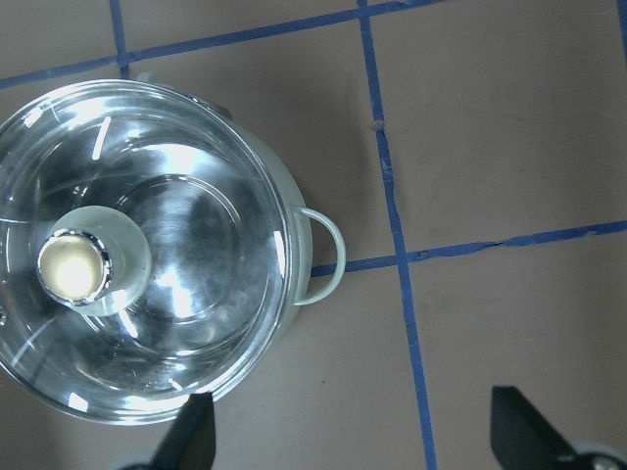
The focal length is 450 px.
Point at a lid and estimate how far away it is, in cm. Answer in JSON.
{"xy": [135, 149], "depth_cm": 38.4}
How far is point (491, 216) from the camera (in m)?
0.429
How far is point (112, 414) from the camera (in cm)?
32.7
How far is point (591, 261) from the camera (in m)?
0.423
